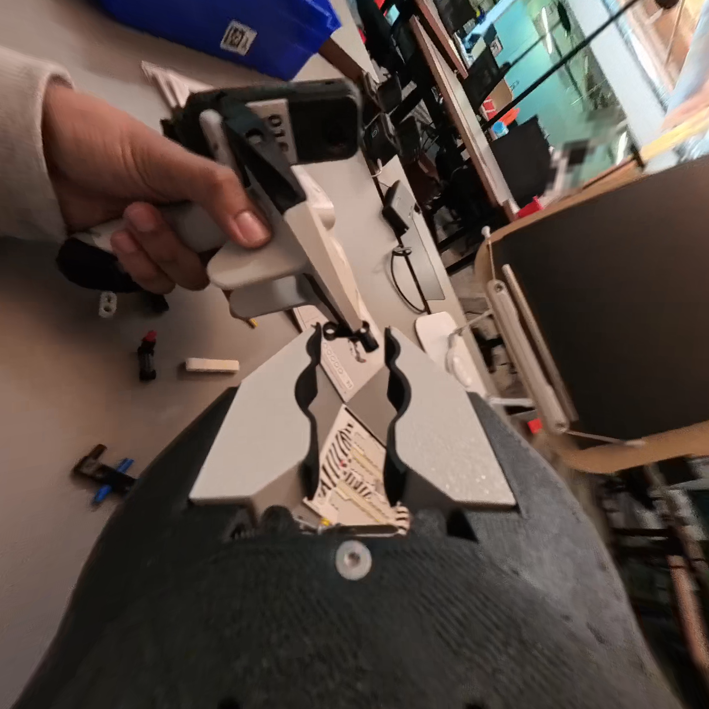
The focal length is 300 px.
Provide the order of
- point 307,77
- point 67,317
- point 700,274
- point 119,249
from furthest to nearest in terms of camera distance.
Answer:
1. point 307,77
2. point 700,274
3. point 67,317
4. point 119,249

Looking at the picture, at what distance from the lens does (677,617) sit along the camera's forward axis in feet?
5.054

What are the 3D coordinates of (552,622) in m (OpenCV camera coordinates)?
(0.029, 0.039, 0.043)

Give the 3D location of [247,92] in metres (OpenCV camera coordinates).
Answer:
(-0.067, -0.163, 0.185)

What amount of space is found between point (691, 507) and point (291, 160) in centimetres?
750.4

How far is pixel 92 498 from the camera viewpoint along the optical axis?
0.162 meters

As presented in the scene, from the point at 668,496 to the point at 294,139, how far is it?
4.763 m

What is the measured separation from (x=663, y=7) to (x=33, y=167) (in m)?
3.648

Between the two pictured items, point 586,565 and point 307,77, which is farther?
point 307,77

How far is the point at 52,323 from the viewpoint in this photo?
0.175 meters

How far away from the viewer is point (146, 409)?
193 mm

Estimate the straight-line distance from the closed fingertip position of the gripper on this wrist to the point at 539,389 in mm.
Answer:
328

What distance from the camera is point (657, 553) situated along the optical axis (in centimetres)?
336.2

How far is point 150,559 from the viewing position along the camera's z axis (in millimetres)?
53

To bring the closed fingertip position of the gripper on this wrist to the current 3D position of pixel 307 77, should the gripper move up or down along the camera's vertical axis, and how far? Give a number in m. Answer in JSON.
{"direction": "up", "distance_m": 0.465}

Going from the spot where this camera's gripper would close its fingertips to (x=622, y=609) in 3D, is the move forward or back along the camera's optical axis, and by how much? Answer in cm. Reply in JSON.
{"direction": "back", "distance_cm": 10.5}

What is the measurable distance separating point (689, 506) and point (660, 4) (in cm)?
642.1

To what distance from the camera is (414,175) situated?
2348mm

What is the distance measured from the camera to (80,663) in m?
0.042

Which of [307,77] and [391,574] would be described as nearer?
[391,574]

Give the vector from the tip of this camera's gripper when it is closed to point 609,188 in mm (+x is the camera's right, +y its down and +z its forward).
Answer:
(311, -189, 211)

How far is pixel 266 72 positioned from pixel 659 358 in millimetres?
633

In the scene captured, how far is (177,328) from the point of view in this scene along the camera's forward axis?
0.732 ft

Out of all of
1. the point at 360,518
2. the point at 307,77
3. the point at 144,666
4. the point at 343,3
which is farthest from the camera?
the point at 343,3

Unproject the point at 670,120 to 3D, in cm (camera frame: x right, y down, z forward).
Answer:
(445.0, -329.5, 419.0)

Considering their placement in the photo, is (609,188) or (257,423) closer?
(257,423)

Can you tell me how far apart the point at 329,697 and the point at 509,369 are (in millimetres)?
3457
